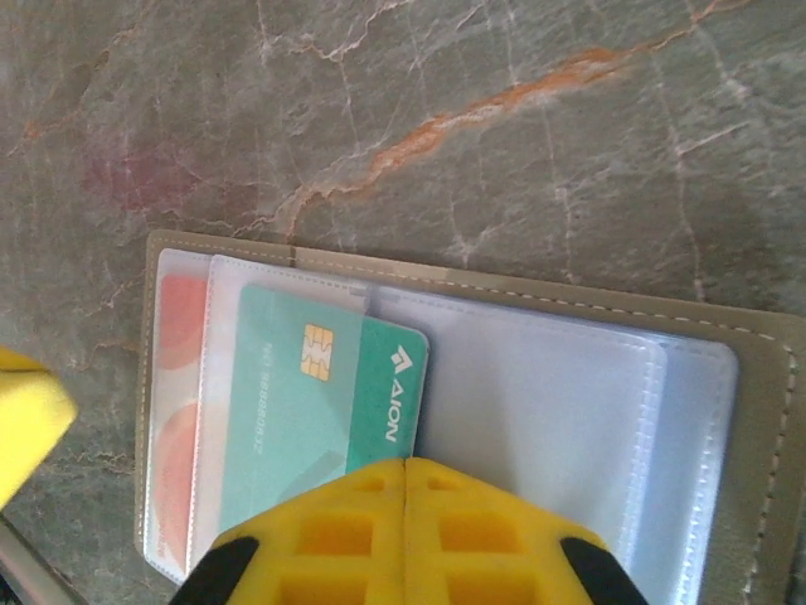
Q1. Sighting down the gripper, is the green credit card at <304, 417> within 1 cm of that line? Reply YES or NO.
A1. NO

Q2. Approach-axis distance from fingertips to the green credit card at <304, 417>, please. Answer in centimetres. A rough figure will do.
A2. 2 cm

